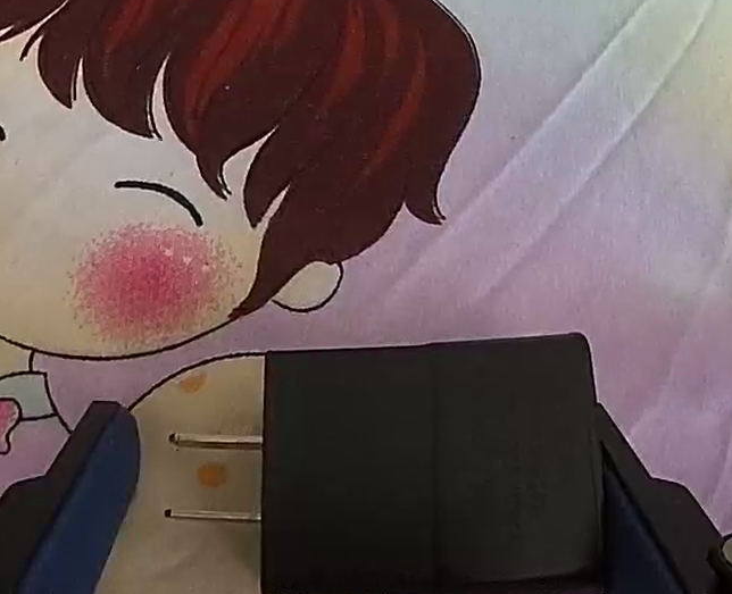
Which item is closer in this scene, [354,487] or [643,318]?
[354,487]

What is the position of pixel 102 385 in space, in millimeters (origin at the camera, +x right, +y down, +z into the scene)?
(-46, 16, 117)

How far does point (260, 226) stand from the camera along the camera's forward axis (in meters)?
0.133

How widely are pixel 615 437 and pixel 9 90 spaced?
0.447 ft

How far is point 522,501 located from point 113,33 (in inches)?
5.06

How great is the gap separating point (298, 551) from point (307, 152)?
82mm

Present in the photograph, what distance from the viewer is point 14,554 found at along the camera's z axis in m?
0.070

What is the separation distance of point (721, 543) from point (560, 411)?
0.033m

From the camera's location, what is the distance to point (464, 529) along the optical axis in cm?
9.3

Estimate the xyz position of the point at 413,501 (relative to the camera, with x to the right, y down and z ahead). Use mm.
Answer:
(7, 29, 95)

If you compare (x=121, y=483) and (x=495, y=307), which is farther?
(x=495, y=307)

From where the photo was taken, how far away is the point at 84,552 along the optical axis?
82mm

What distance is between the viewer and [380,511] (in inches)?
3.72

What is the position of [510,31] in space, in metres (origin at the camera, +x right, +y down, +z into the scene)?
(0.039, -0.069, 0.171)

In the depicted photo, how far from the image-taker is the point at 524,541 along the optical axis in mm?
92

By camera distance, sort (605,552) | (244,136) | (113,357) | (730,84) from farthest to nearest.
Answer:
(730,84), (244,136), (113,357), (605,552)

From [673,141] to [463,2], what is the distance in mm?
67

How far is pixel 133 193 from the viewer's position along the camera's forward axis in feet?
0.427

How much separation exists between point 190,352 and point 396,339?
0.123 feet

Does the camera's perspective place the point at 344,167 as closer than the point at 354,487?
No

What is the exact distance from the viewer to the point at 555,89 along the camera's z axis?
0.166 meters

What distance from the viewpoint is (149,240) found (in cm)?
12.7

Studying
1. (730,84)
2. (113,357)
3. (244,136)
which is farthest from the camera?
(730,84)
